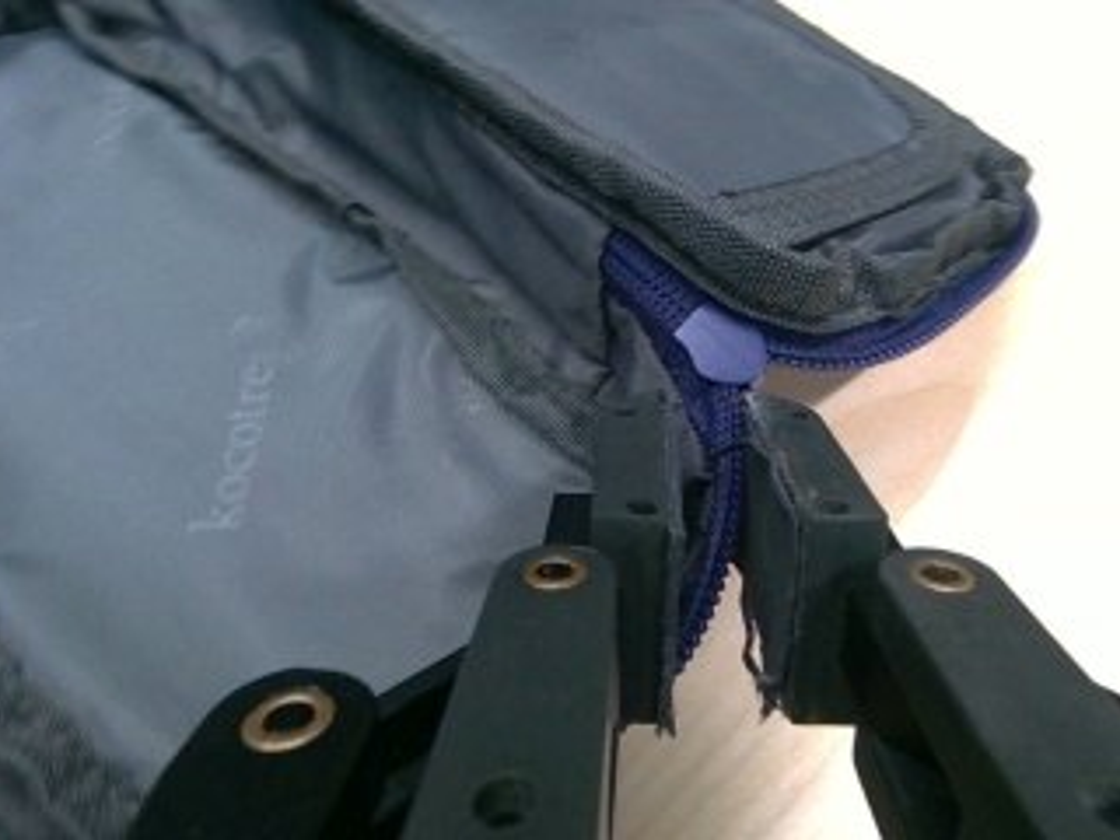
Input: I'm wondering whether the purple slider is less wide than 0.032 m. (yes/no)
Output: yes
